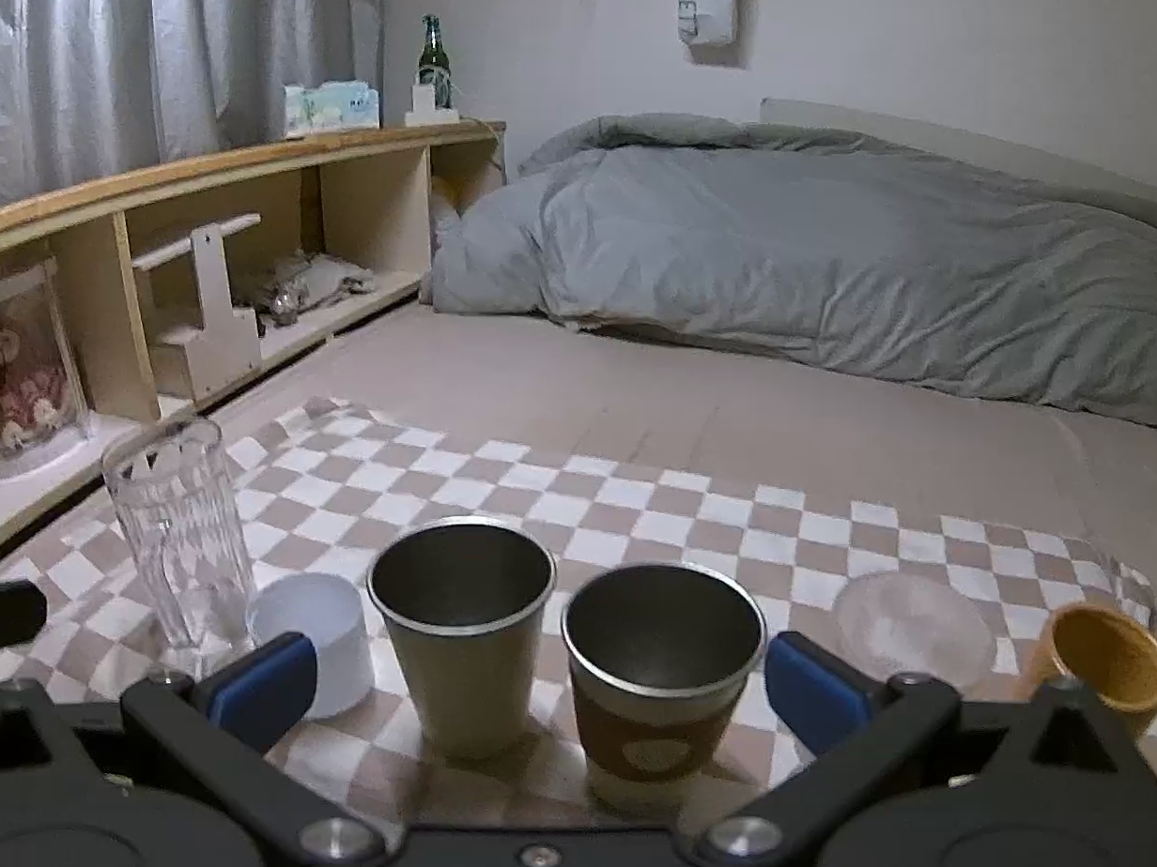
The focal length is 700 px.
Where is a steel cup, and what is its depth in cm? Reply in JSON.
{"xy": [464, 633], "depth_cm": 27.7}
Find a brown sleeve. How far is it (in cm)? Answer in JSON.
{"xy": [634, 737], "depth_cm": 26.4}
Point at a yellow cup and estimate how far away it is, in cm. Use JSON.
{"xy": [1103, 668], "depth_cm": 23.4}
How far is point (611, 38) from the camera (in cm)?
128.0
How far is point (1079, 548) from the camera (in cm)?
45.9
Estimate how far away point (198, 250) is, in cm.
73.0
